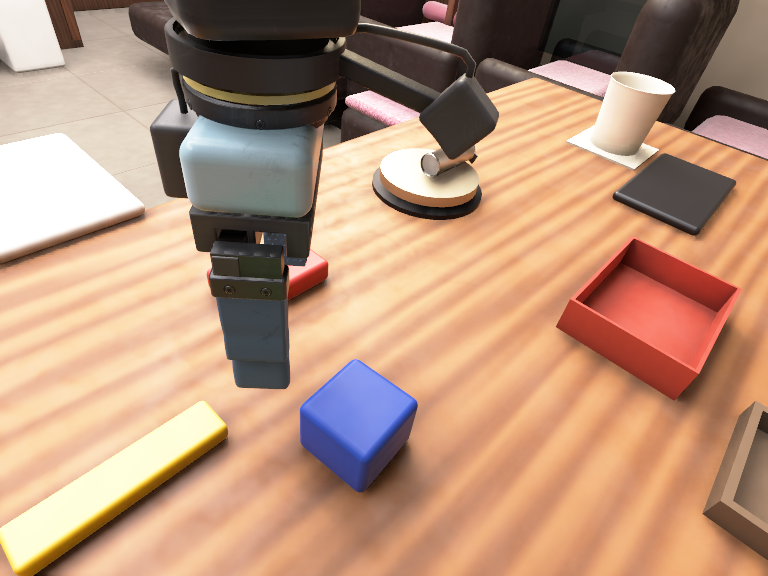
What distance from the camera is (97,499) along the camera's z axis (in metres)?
0.26

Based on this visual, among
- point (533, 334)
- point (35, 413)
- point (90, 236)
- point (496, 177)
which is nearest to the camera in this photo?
point (35, 413)

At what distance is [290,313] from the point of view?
15.55 inches

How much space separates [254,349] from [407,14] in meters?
2.67

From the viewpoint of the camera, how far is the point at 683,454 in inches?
13.21

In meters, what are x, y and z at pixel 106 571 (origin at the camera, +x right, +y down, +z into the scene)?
(-0.145, 0.149, 0.244)

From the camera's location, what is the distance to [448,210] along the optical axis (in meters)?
0.53

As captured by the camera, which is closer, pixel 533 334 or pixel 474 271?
pixel 533 334

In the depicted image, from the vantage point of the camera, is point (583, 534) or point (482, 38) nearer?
point (583, 534)

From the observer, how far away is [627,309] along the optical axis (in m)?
0.44

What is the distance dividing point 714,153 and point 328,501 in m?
0.83

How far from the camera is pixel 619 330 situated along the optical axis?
0.38 m

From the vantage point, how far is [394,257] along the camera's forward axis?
1.534 ft

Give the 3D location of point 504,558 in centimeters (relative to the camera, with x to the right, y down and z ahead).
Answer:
(7.0, 15.7, 27.0)

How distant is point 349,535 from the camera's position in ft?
0.89

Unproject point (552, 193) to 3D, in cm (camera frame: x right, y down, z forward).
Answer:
(21.9, -12.3, 60.4)

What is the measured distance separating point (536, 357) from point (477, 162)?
347mm

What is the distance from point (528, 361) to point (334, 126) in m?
2.47

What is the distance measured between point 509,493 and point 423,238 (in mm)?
274

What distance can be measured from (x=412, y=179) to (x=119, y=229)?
31.1 cm

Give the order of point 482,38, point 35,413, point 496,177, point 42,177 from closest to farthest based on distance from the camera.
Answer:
point 35,413 < point 42,177 < point 496,177 < point 482,38

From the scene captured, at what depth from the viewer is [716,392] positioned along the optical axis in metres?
0.38
